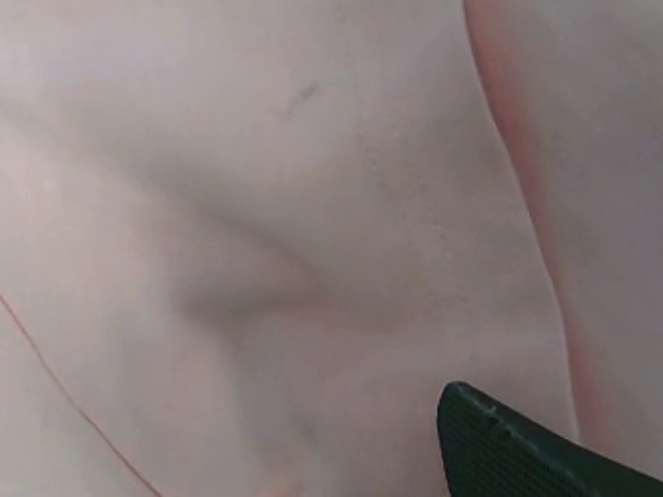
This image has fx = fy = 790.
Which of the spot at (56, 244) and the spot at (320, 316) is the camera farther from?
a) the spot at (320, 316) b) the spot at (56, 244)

b) the spot at (56, 244)

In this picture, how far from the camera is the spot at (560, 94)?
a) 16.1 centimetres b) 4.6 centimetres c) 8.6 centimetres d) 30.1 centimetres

a) 16.1 centimetres

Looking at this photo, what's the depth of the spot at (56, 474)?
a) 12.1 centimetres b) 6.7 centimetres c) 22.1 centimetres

c) 22.1 centimetres

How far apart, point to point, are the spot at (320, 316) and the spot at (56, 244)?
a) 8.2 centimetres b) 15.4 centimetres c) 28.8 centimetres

a) 8.2 centimetres

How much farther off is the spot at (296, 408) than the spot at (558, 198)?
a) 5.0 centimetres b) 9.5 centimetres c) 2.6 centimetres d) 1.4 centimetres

c) 2.6 centimetres

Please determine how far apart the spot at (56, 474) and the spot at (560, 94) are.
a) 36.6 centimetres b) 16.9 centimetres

b) 16.9 centimetres

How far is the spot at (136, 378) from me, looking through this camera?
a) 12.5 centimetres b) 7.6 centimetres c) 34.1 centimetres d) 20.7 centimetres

d) 20.7 centimetres

